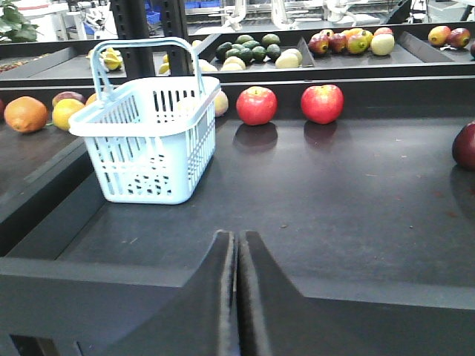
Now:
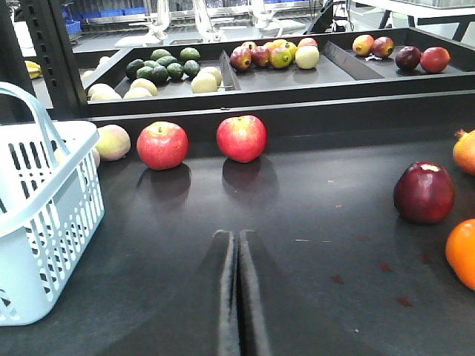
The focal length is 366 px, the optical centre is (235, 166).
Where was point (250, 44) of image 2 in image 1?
[328, 31]
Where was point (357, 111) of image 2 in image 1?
[427, 87]
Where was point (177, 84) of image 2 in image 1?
[260, 64]
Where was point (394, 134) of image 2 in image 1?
[460, 110]
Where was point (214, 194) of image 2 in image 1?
[298, 144]
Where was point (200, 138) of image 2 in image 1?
[284, 104]
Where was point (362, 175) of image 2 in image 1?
[427, 137]
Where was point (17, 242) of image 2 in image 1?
[180, 142]
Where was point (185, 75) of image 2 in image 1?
[267, 57]
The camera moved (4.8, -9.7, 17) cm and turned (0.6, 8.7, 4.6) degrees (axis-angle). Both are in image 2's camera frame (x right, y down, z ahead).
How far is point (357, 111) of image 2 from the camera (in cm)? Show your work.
Match in image 1: (427, 87)
Lens distortion: small
Corrected for the turn = (427, 87) rotated by (-0.6, -8.7, -4.6) degrees = (354, 84)
Disparity in y = 84 - 111 = -27 px
Pixels from centre = 84 - 166 = -82 px
Depth = (focal length * move down - pixels from centre * move ahead) / disparity = (366 * (-9.7) - (-82) * 17) / (-27) = (-3550.2 - (-1394)) / (-27) = -2156.2 / (-27) = 79.9 cm
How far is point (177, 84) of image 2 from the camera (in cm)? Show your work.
Match in image 1: (260, 64)
Lens distortion: small
Corrected for the turn = (260, 64) rotated by (-0.6, -8.7, -4.6) degrees = (196, 68)
Disparity in x = 196 - 177 = 19 px
Pixels from centre = 196 - 235 = -39 px
Depth = (focal length * move right - pixels from centre * move ahead) / disparity = (366 * 4.8 - (-39) * 17) / 19 = (1756.8 - (-663)) / 19 = 2419.8 / 19 = 127.4 cm
